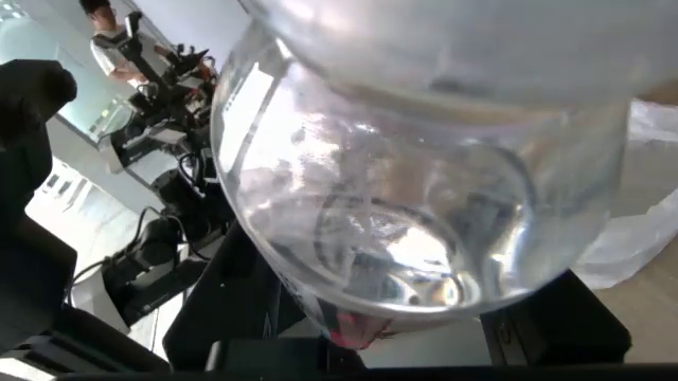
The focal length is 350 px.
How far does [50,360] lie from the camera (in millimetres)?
301

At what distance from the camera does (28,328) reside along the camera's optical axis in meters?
0.271

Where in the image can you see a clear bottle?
(425, 212)

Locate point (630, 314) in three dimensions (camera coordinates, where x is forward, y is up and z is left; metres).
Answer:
(0.435, -0.160, -0.372)

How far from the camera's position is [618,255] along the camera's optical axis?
0.415 metres

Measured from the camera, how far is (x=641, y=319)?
427 mm

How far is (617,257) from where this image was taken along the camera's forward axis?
416 mm

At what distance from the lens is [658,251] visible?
422mm

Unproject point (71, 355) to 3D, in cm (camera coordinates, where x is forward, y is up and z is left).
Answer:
(30.7, -14.9, 24.1)

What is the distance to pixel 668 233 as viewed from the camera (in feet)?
1.363

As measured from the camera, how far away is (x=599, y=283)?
0.430 metres
